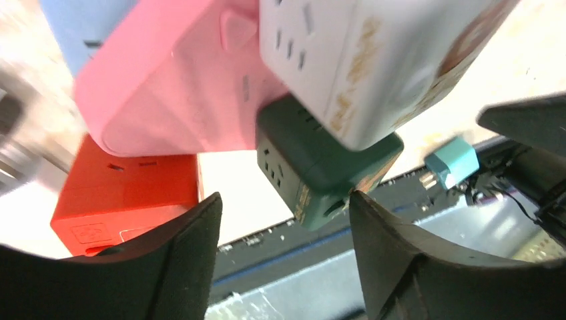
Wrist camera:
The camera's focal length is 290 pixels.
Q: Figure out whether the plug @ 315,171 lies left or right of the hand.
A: Right, that's it.
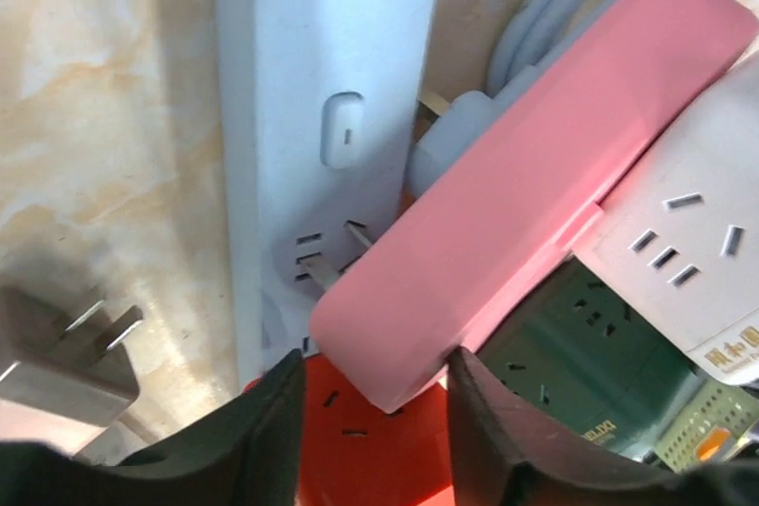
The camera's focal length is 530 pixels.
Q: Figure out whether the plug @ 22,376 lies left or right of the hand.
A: Left, that's it.
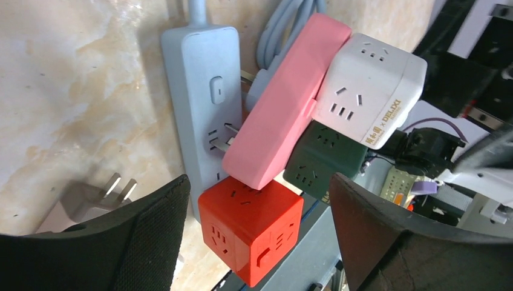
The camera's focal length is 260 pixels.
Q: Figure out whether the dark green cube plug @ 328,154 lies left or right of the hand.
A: Right, that's it.
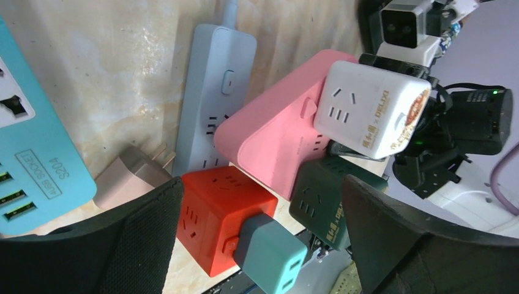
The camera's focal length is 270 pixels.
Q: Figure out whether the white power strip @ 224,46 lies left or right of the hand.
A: Left, that's it.
